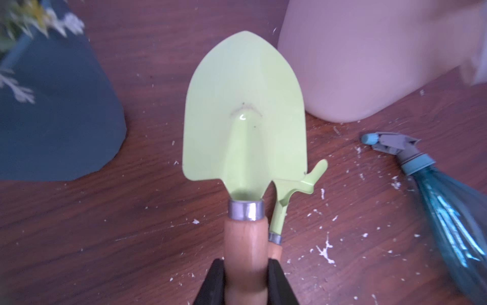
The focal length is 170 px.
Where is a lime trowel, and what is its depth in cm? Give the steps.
Pixel: (244, 142)
Endpoints: (182, 168), (306, 168)
Apparent size = 306 - 182 = 124 px
Actual size ≈ 7.5 cm
Distance from the camera = focal length * actual size / apparent size = 170 * 7.5 / 124 = 10.3 cm
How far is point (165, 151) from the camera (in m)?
0.199
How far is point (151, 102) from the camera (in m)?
0.211
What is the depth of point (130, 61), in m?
0.220
